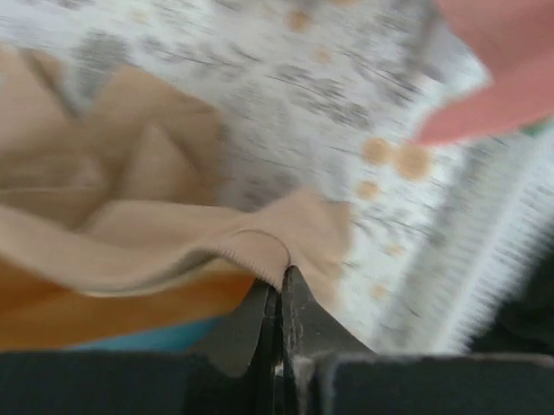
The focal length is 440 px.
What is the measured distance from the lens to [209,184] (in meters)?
0.421

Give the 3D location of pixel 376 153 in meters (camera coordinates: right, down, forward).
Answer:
(0.098, -0.053, 0.438)

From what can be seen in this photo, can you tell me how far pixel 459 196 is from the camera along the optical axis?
0.453 meters

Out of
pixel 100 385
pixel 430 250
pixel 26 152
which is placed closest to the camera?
pixel 100 385

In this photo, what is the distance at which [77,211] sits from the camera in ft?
1.233

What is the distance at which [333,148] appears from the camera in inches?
17.03

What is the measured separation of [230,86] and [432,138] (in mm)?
210

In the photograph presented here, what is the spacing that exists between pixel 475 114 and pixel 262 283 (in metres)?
0.194

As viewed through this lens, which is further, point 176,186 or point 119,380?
point 176,186

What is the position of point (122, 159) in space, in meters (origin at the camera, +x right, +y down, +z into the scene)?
(-0.141, -0.044, 0.406)

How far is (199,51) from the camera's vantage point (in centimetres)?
40.8

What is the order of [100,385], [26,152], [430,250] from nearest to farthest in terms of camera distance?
[100,385], [26,152], [430,250]

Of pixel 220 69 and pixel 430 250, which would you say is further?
pixel 430 250

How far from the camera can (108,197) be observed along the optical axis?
1.295 ft

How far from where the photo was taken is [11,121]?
390mm

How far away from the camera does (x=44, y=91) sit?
1.295ft

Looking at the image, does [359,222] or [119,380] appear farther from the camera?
[359,222]

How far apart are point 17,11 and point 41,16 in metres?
0.020

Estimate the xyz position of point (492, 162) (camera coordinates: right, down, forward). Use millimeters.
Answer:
(223, -46, 453)

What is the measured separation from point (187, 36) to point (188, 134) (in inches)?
3.49

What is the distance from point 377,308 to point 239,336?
15.56 inches

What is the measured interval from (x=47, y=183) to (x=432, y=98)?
0.371 metres

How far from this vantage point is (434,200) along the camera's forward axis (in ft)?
1.479
